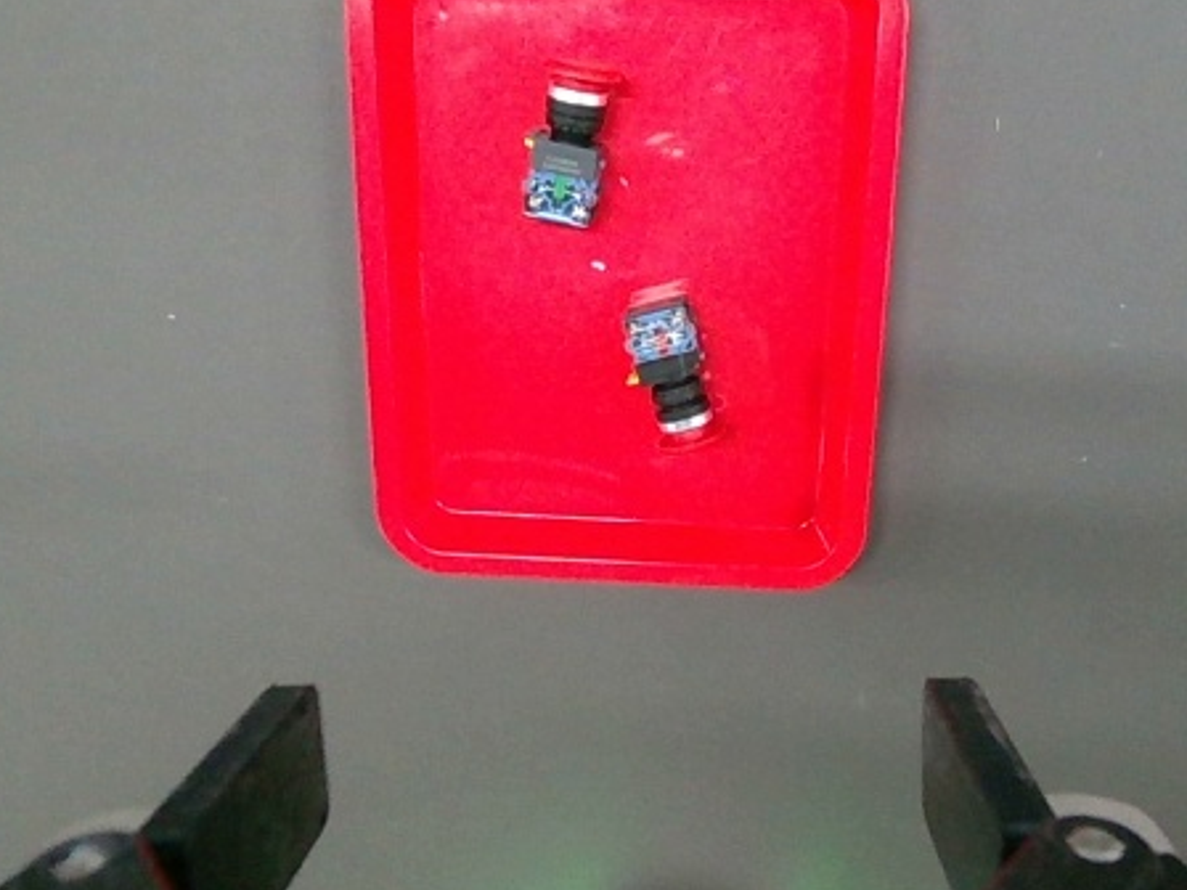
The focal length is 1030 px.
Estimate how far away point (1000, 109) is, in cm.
51.1
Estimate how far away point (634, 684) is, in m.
0.609
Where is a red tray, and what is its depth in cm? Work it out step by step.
Position in the image: (756, 46)
Edge pixels: (361, 251), (888, 263)
Apparent span = √((888 - 361)² + (263 - 251)²) = 527 px
Real span ≈ 26.7 cm
Distance from the camera = focal length × real span / apparent span = 1030 × 26.7 / 527 = 52.2 cm
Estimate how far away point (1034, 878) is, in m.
0.100
